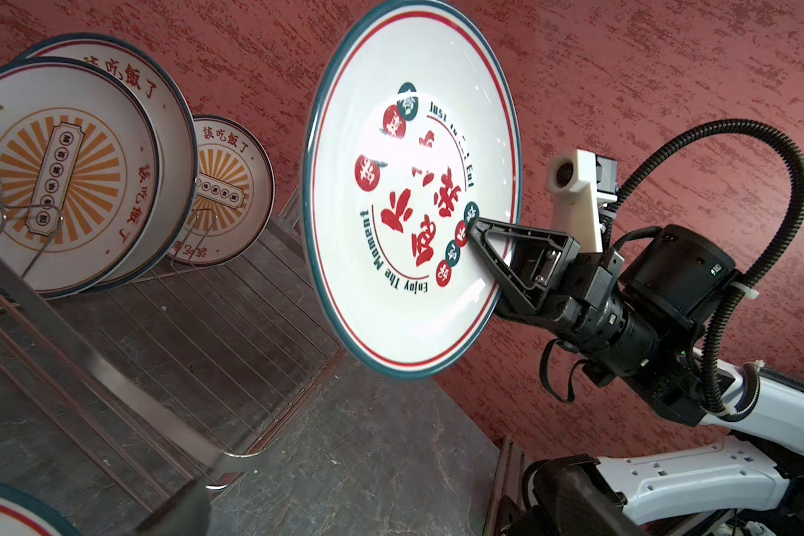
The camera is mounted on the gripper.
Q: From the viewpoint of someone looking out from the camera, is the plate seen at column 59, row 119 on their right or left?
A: left
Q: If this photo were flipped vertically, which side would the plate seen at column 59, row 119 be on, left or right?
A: left
